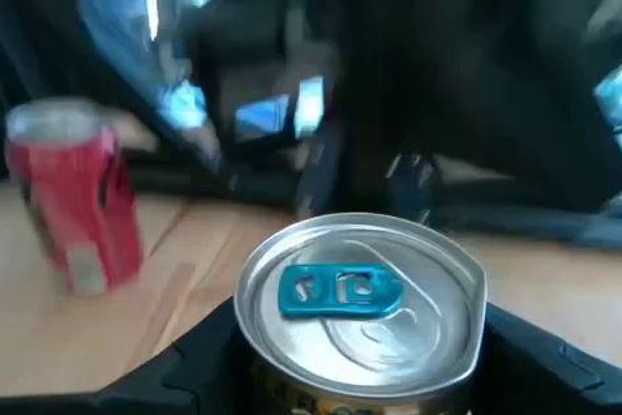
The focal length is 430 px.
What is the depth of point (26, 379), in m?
0.252
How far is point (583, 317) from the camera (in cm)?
33.6
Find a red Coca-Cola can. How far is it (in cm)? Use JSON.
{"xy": [68, 169], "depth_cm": 25.4}
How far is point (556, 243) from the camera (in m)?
0.413
